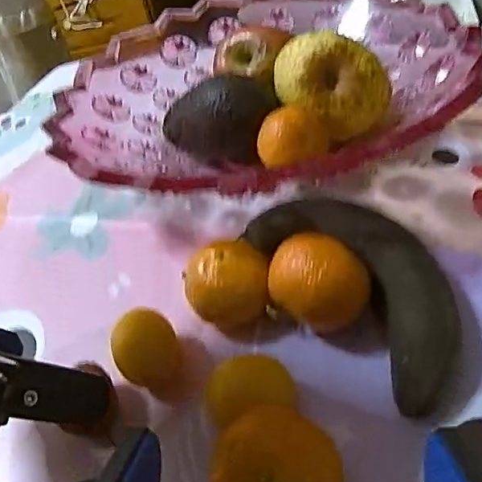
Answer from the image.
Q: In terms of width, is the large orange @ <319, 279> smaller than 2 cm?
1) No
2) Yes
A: 1
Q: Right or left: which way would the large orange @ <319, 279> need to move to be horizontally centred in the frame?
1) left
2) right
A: 1
